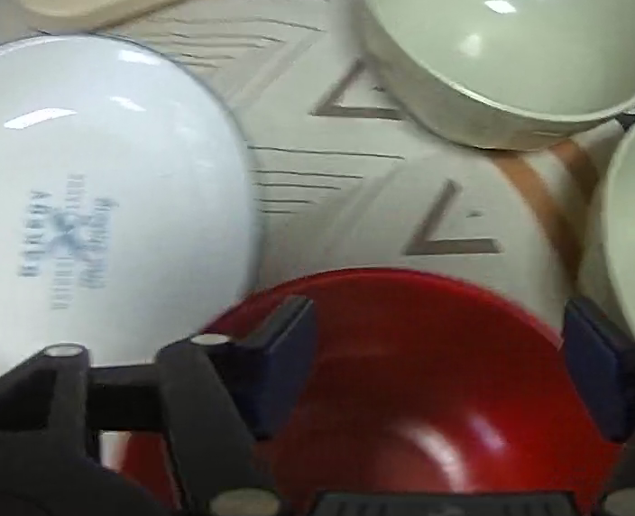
Measured in 3D, the distance from point x=135, y=404 to the unstacked red bowl @ x=412, y=360 is 0.15 m.
The straight-line distance between point x=535, y=220 and point x=65, y=202 is 0.22 m.
The distance from the camera to the unstacked red bowl @ x=412, y=360 is 0.24 m.
